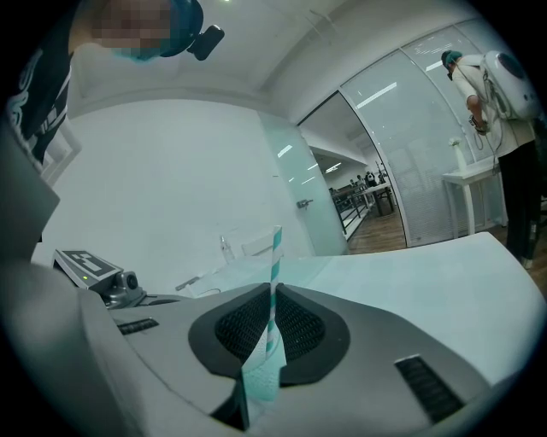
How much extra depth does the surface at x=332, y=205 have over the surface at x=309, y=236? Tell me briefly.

Around 48 centimeters, I think.

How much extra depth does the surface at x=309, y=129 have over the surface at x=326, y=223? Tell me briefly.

Around 50 centimeters, I think.

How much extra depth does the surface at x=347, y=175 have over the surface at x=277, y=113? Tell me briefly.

Around 96 centimeters, I think.

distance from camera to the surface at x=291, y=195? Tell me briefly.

Looks like 144 centimeters.

